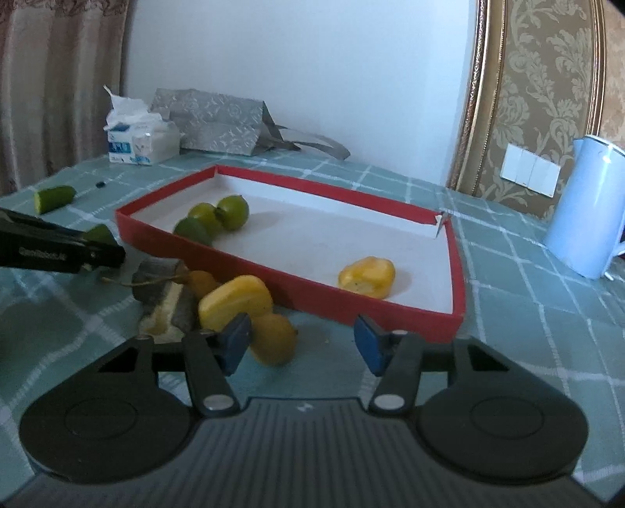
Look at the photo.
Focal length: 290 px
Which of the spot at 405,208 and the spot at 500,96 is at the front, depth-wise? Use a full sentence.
In the depth comparison of the spot at 405,208 and the spot at 500,96, the closer one is the spot at 405,208.
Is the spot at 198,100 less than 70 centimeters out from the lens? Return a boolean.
True
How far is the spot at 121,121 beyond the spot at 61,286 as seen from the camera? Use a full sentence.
Seen from the camera, the spot at 121,121 lies further off than the spot at 61,286 by about 27.5 centimeters.
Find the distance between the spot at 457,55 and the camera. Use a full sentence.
From the viewpoint of this photo, the spot at 457,55 is 57.4 centimeters away.
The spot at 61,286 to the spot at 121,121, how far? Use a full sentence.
The 3D distance between the spot at 61,286 and the spot at 121,121 comes to 42.7 centimeters.
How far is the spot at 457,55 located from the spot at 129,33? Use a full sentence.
Going straight from the spot at 457,55 to the spot at 129,33 covers 124.9 centimeters.
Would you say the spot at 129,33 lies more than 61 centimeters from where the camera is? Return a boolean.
True
